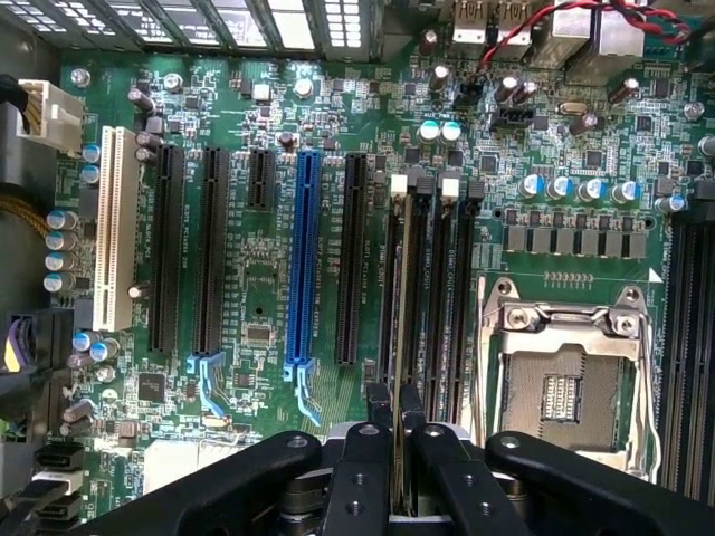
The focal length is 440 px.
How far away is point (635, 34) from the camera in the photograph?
0.161 m

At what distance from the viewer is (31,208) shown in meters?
0.186

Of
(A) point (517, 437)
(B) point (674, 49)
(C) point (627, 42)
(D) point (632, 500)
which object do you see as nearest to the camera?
(D) point (632, 500)

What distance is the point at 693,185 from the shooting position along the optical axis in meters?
0.190

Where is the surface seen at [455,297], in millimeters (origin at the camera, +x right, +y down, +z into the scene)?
(43, 11, 190)

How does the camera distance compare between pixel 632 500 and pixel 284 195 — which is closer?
pixel 632 500

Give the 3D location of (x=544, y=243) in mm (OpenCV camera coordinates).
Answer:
(80, -12, 186)

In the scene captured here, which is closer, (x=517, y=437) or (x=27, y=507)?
(x=517, y=437)

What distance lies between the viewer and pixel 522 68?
0.190 m

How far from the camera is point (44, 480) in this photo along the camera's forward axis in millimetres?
189

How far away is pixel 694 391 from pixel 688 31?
0.499 ft

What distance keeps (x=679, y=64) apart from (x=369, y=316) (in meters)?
0.175

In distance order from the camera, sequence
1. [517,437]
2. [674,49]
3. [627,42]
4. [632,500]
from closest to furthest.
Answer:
[632,500], [517,437], [627,42], [674,49]

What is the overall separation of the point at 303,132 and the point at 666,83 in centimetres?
15.9

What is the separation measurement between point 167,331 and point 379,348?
0.301 ft

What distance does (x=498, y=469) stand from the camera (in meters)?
0.100

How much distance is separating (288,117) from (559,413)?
6.95 inches

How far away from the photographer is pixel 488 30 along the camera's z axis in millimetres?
181

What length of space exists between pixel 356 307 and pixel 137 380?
105 mm

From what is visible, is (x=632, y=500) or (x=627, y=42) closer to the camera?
(x=632, y=500)

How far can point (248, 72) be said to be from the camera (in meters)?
0.194

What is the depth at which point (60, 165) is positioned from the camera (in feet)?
0.639

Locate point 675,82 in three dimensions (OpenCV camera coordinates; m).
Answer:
(0.139, -0.084, 0.190)
